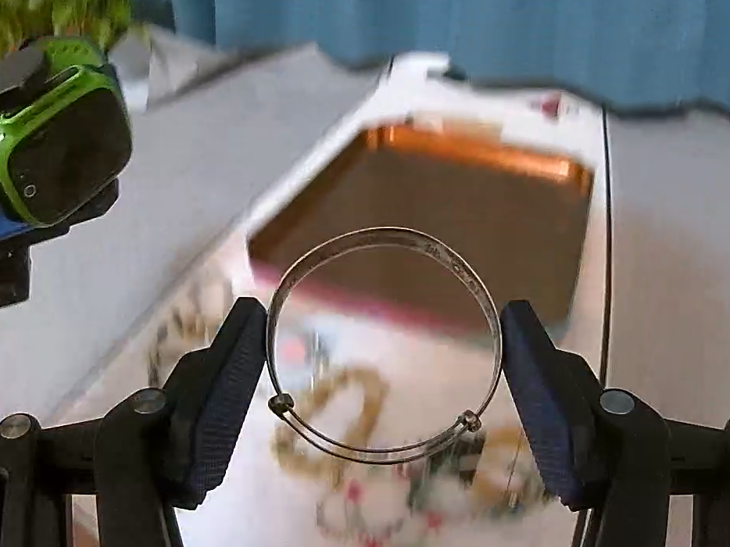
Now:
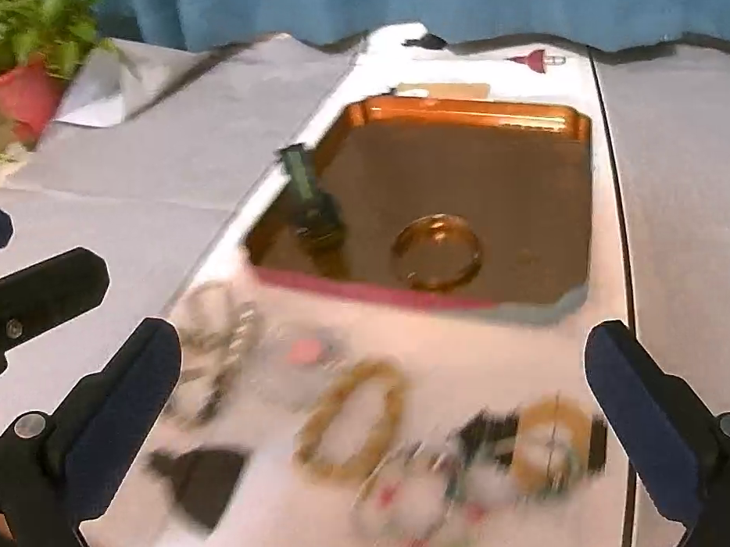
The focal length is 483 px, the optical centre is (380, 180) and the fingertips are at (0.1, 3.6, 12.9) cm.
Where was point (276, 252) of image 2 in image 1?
[279, 253]
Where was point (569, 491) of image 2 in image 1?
[523, 512]
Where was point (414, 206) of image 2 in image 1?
[414, 230]
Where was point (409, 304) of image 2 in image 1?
[398, 319]
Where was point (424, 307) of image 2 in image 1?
[411, 324]
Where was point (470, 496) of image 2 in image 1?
[430, 504]
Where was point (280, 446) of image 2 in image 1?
[261, 435]
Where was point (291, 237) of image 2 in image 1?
[295, 241]
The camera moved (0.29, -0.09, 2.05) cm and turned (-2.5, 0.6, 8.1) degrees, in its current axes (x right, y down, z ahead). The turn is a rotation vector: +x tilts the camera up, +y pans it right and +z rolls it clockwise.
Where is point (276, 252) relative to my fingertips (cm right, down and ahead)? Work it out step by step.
Match in image 1: (279, 253)
Lens distortion: small
With the camera's turn undone = (279, 253) rotated by (2.5, -0.6, -8.1) degrees = (284, 246)
Shift in x = 284 - 276 = 8 px, too small to triangulate
Depth by eye ≈ 36.9 cm
Right of the camera ≈ -8.1 cm
Down from the camera ≈ 5.7 cm
Offset = (right, down, depth) - fingertips = (-8.1, 5.7, 36.9) - (0.1, 3.6, 12.9) = (-8.2, 2.1, 24.0) cm
Would closing now pinch that exact spot? no
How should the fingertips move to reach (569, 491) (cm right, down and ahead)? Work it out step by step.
Match in image 1: (523, 512)
Lens distortion: large, but it mostly cancels out here
With the camera's turn undone = (523, 512) rotated by (2.5, -0.6, -8.1) degrees = (556, 459)
Shift in y = 459 - 491 = -32 px
Pixels from centre = 459 - 180 = 279 px
Depth = (focal length * move down - pixels from centre * move ahead) / shift = (483 * (-0.09) - 279 * 2.05) / (-32) = (-43.47 - 571.95) / (-32) = -615.42 / (-32) = 19.2 cm
Right of the camera ≈ 9.5 cm
Down from the camera ≈ 15.7 cm
Offset = (right, down, depth) - fingertips = (9.5, 15.7, 19.2) - (0.1, 3.6, 12.9) = (9.4, 12.1, 6.3) cm
Would closing now pinch that exact spot? no
